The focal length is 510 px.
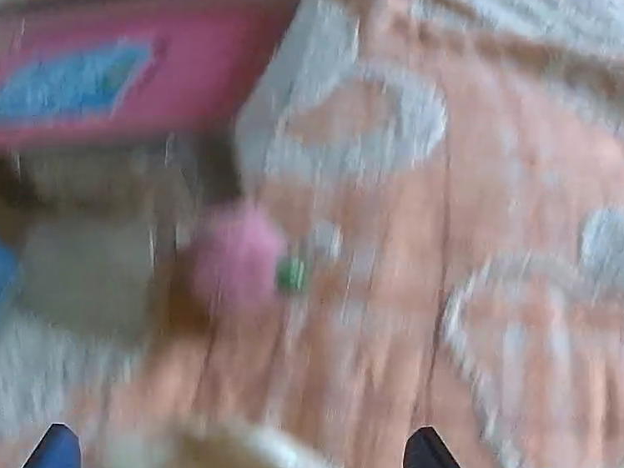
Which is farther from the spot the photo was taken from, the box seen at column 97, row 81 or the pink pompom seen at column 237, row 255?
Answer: Comparing the box seen at column 97, row 81 with the pink pompom seen at column 237, row 255, the object at greater depth is the box.
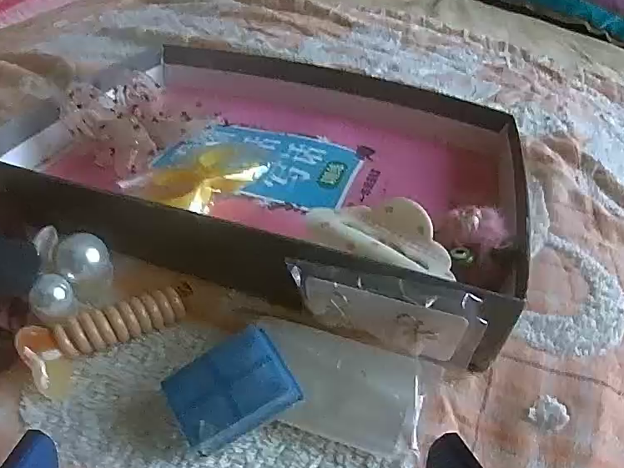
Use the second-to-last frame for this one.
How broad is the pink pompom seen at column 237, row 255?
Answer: The pink pompom seen at column 237, row 255 has a width of 3.5 centimeters.
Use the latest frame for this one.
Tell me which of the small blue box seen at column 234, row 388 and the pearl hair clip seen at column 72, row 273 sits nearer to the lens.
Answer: Out of the small blue box seen at column 234, row 388 and the pearl hair clip seen at column 72, row 273, closest to the camera is the small blue box.
